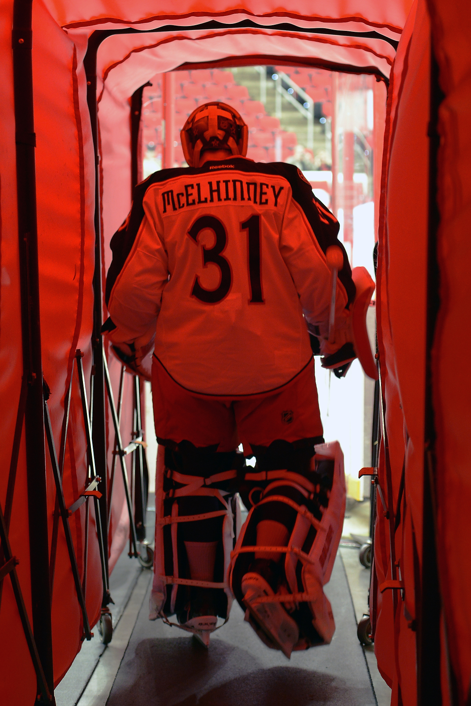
Operator: Not the pixel distance, the real one: how far is the folding tent pole seen at <96, 339> from the tent support leg seen at <92, 478>?
Robot: ~0.53 m
Operator: how wide is the folding tent pole seen at <96, 339>, more than 0.08 m? (yes/no)
Robot: no
Operator: Give me the width of the hockey goalie seen at <237, 382>, please.
Robot: ~0.85 m
Operator: What does the goalie mask seen at <213, 132> measure across?
Robot: ~0.24 m
